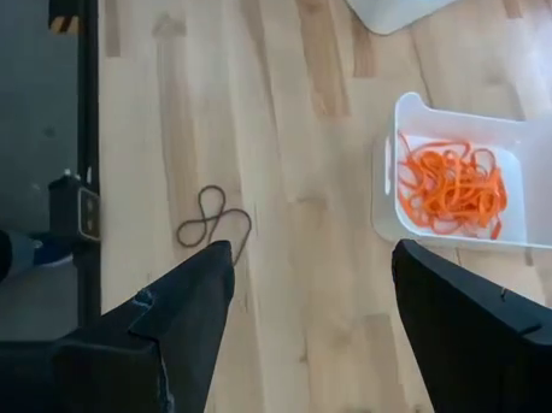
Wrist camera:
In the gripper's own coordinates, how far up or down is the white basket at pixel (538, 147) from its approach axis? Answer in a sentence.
In the tool frame, the vertical correction needed to align with the white basket at pixel (538, 147) is 4.5 cm down.
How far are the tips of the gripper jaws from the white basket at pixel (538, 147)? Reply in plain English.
Straight-line range from the fingertips to the white basket at pixel (538, 147): 42.1 cm.
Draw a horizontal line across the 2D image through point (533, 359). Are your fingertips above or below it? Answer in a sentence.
In the 2D image, the fingertips are above point (533, 359).
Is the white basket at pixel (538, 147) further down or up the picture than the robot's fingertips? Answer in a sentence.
In the picture, the white basket at pixel (538, 147) appears further up.
